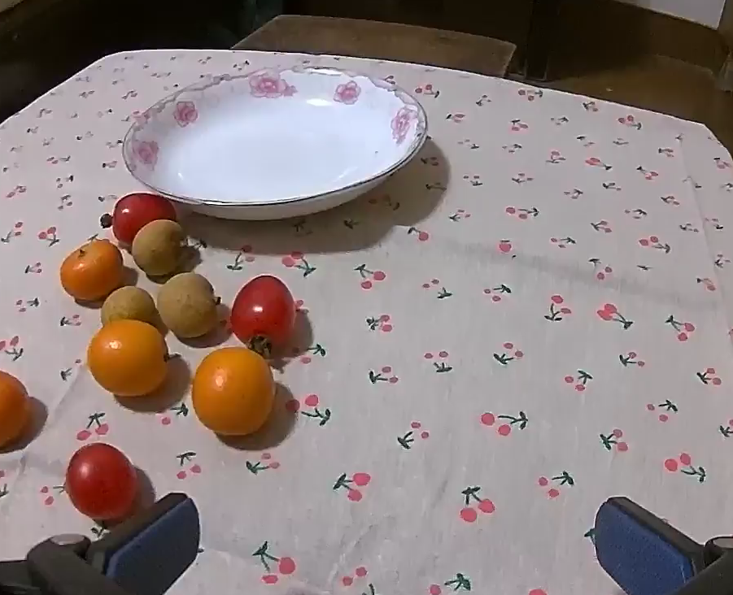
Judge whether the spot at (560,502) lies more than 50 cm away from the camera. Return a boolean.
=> False
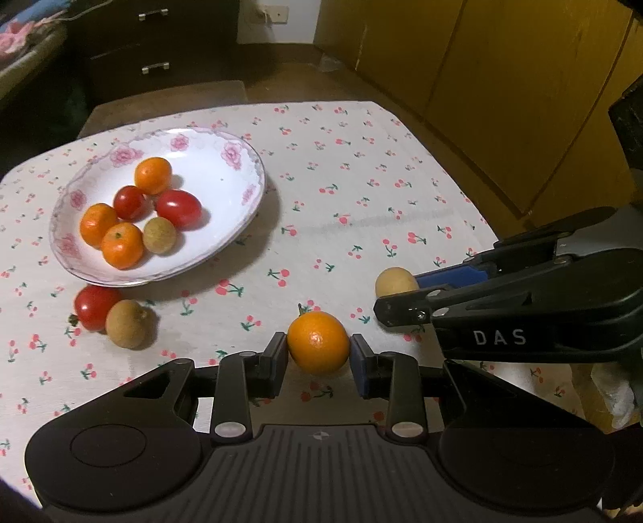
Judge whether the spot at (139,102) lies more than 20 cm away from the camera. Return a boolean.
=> True
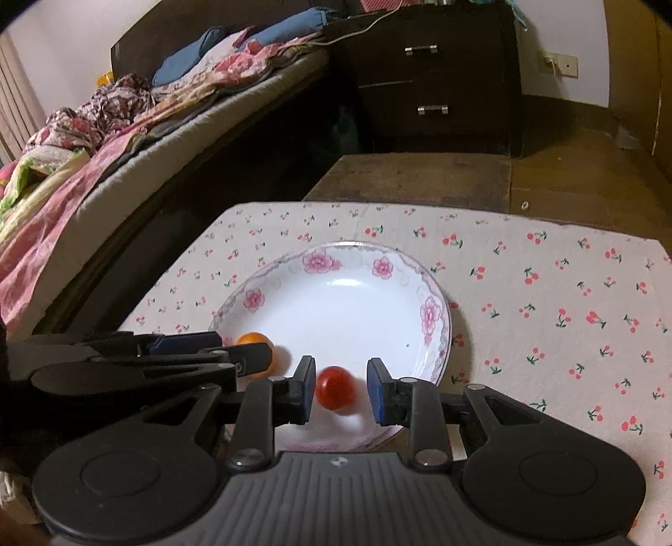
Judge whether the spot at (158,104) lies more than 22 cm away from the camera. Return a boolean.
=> True
